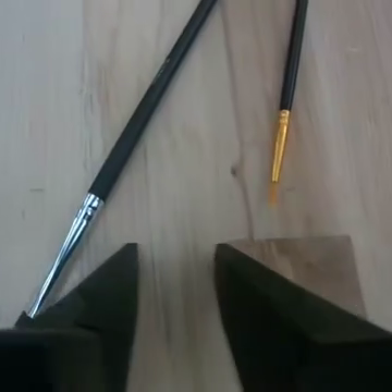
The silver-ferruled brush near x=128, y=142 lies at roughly 0.11 m from the camera.
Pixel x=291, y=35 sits 0.13 m from the camera.
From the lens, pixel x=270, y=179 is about 0.12 m away.
